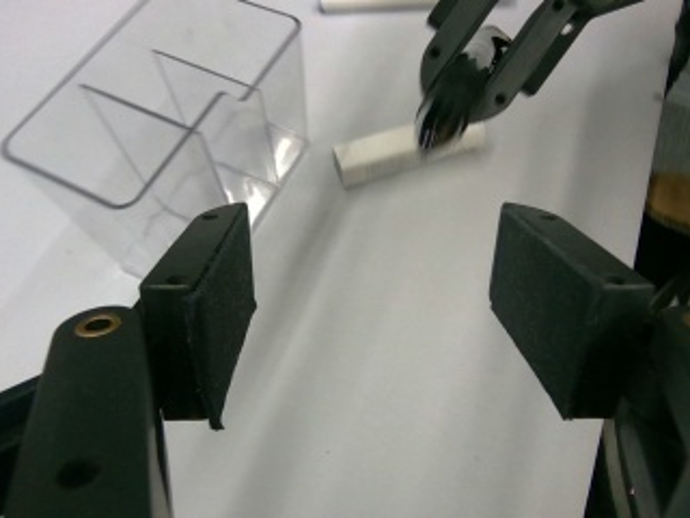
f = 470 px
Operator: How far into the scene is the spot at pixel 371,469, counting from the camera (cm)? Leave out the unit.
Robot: 21.9
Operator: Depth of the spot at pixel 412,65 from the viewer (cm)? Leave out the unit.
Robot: 32.6
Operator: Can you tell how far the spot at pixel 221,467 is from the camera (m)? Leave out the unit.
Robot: 0.219
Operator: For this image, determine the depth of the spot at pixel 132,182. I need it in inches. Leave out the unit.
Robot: 9.2
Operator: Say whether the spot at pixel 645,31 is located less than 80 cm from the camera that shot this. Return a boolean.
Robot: true
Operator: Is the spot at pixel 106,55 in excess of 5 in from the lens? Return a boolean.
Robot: true
